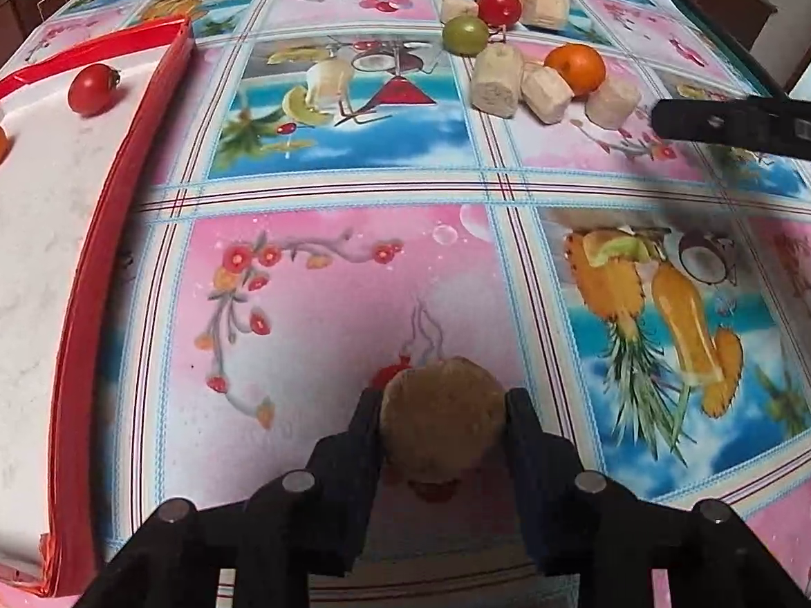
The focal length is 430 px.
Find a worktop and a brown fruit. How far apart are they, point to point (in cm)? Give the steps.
Worktop: pixel (338, 299), depth: about 14.4 cm
Brown fruit: pixel (442, 424), depth: about 9.9 cm
Offset in the image plane: about 4.6 cm
Depth offset = 14.4 - 9.9 = 4.5 cm
Distance = sqrt(offset in the image plane^2 + depth offset^2) = sqrt(4.6^2 + 4.5^2) = 6.4 cm
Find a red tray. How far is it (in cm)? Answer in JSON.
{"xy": [103, 230], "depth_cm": 11.6}
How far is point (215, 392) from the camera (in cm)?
12.1
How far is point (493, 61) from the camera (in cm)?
18.8
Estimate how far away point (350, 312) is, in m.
0.143
